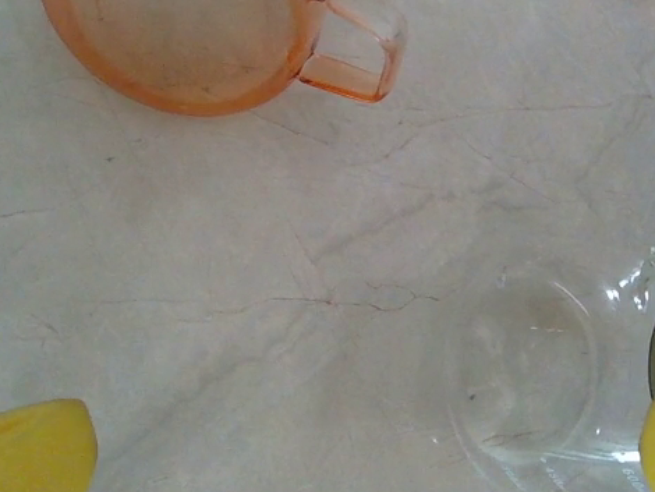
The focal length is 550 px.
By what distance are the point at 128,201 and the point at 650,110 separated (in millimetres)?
290

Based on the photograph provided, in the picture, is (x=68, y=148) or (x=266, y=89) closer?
(x=68, y=148)

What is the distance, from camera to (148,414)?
0.198m

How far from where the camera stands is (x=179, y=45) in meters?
0.216

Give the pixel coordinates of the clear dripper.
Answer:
[531, 388]

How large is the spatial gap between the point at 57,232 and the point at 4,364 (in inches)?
1.80

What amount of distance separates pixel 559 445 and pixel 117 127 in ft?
0.782

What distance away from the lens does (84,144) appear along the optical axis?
0.201 meters

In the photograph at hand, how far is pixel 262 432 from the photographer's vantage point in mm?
210

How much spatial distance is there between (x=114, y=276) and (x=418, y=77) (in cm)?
15.9

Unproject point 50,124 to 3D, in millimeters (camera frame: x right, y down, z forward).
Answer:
(-98, -43, 198)

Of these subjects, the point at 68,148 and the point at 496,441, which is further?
the point at 496,441

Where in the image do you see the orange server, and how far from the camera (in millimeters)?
(190, 39), 218 millimeters

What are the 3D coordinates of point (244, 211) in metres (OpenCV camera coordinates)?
(-0.032, -0.014, 0.218)

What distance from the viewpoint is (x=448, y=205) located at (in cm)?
25.1

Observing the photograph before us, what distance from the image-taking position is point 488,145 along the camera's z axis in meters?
0.263

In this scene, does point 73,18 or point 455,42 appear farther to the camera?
point 455,42

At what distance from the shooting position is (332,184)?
9.14 inches

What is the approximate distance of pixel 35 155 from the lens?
0.641 feet
